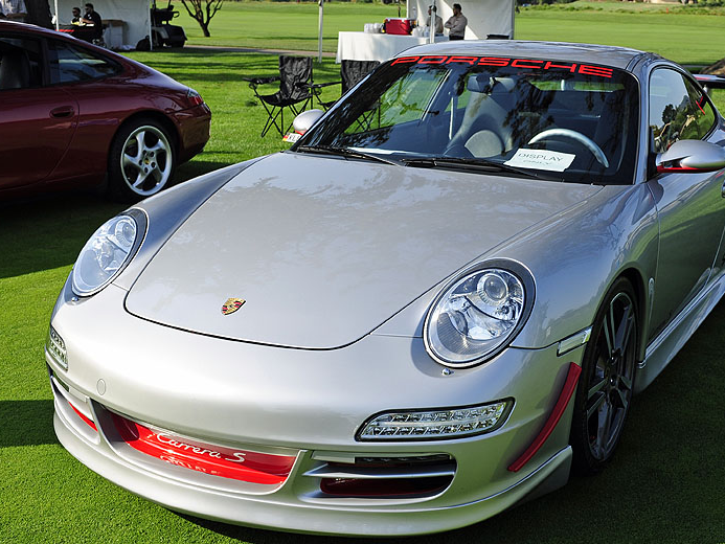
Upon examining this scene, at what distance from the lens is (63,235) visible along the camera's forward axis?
6619 mm

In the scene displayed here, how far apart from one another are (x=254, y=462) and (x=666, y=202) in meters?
1.96

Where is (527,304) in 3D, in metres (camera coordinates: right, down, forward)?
(0.49, 0.10, 2.74)

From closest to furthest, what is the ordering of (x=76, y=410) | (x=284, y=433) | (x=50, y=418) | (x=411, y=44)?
(x=284, y=433), (x=76, y=410), (x=50, y=418), (x=411, y=44)

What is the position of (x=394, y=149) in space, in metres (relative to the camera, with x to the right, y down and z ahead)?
(0.14, -0.53, 4.02)

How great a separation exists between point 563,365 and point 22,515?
68.9 inches

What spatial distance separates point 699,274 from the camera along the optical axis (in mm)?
4195

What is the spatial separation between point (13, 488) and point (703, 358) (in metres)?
3.04

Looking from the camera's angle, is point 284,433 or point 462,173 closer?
point 284,433

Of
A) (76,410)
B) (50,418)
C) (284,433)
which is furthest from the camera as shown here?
(50,418)

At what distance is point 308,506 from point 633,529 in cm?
105

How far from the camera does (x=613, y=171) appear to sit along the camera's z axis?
360 centimetres

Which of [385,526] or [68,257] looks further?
[68,257]

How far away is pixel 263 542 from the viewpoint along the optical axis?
2.85 meters

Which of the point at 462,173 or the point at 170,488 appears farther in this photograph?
the point at 462,173

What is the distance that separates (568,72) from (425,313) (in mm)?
1782

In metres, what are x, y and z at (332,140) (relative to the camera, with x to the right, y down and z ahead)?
(-0.13, -0.59, 4.20)

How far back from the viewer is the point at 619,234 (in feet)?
10.4

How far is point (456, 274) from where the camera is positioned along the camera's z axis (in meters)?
2.87

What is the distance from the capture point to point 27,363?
4285 millimetres

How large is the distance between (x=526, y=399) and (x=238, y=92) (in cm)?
1367

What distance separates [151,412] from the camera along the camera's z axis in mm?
2690

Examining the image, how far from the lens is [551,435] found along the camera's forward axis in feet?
9.08
